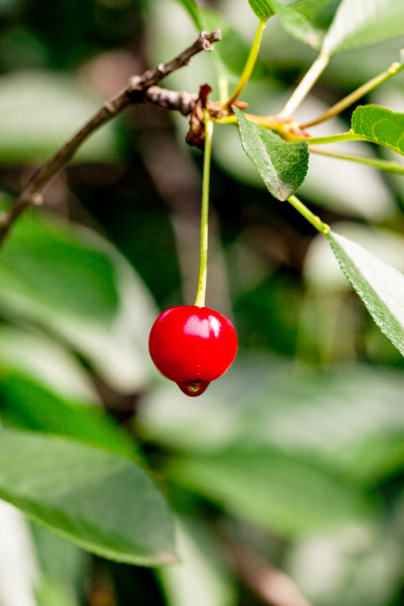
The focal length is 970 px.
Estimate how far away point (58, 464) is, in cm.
23.3
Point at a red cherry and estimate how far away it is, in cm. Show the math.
Position in the image: (192, 347)
Edge pixels: (160, 314), (220, 374)
Size in pixels = sqrt((220 - 160)**2 + (374 - 314)**2) = 85 px
Actual size ~ 1.7 cm
Depth = focal length * actual size / size in pixels = 970 * 1.7 / 85 = 19.4 cm
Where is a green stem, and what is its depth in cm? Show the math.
Position in the image: (205, 214)
Edge pixels: (201, 305), (207, 113)
Size in pixels = sqrt((207 - 201)**2 + (305 - 113)**2) = 192 px
Actual size ~ 3.9 cm
Depth = focal length * actual size / size in pixels = 970 * 3.9 / 192 = 19.7 cm
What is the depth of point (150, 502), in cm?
22.6
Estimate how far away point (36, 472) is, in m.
0.226
